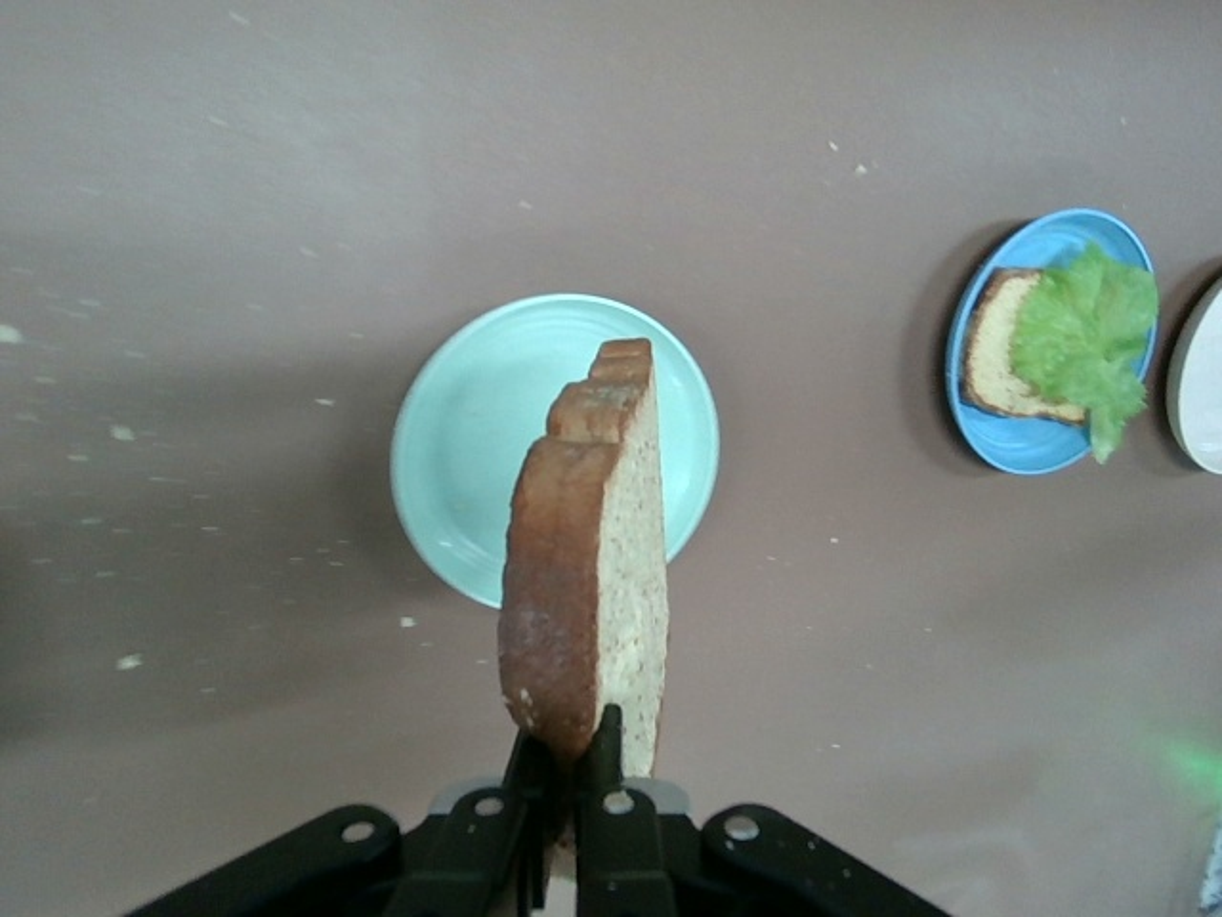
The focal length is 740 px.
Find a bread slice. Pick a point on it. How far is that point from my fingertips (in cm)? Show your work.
Where the fingertips would meet: at (570, 746), depth ≈ 16.4 cm
Bread slice: at (583, 625), depth ≈ 12.7 cm
Forward = object depth - fingertip depth = 12.7 - 16.4 = -3.7 cm
Right of the fingertips ≈ 0.4 cm
Down from the fingertips ≈ -3.5 cm
Total distance = √(forward² + right² + down²) = √((-3.7)² + 0.4² + (-3.5)²) = 5.1 cm
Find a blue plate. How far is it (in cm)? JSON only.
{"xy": [1016, 444], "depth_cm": 58.7}
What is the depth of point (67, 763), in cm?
42.1
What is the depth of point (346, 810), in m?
0.111
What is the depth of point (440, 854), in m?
0.100
